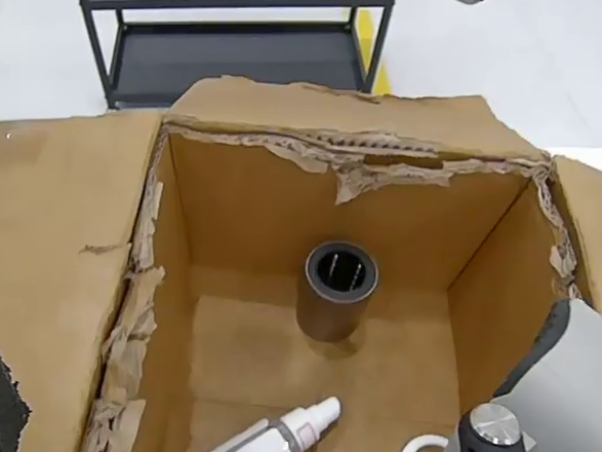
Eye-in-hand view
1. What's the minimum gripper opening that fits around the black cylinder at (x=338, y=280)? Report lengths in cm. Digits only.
4.9
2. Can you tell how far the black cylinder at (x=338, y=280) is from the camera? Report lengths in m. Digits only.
0.366
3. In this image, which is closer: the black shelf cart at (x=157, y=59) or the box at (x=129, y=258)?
box
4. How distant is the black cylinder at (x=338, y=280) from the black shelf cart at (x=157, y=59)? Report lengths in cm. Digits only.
141.5
